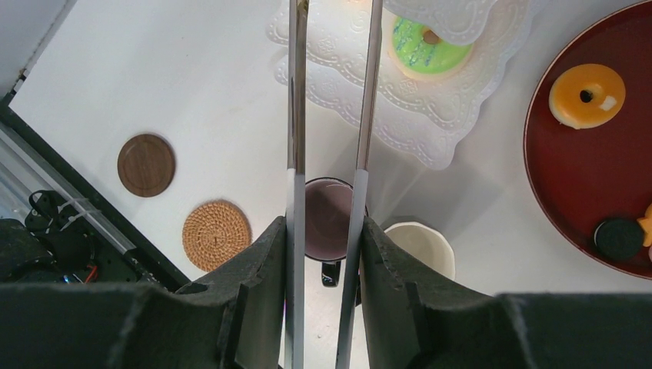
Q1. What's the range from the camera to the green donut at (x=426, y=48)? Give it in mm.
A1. About 259 mm.

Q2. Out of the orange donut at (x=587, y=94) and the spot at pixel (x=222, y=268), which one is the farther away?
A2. The orange donut at (x=587, y=94) is more distant.

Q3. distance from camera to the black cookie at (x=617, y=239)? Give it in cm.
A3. I'd estimate 36.6 cm.

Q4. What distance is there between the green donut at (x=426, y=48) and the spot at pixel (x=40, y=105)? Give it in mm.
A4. The distance is about 572 mm.

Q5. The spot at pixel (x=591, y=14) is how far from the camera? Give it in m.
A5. Looks like 0.378 m.

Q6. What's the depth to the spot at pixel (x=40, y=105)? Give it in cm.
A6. Estimated at 50.2 cm.

